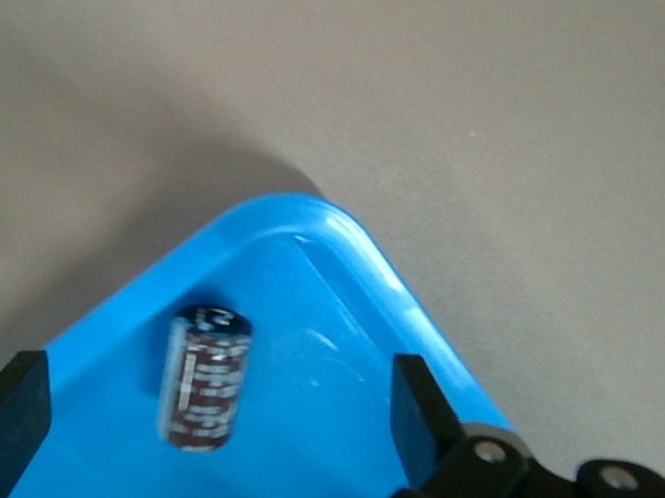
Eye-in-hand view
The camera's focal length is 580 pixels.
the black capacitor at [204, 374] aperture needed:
1.1 inches
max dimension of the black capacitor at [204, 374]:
2.0 inches
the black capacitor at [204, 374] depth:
8.0 inches
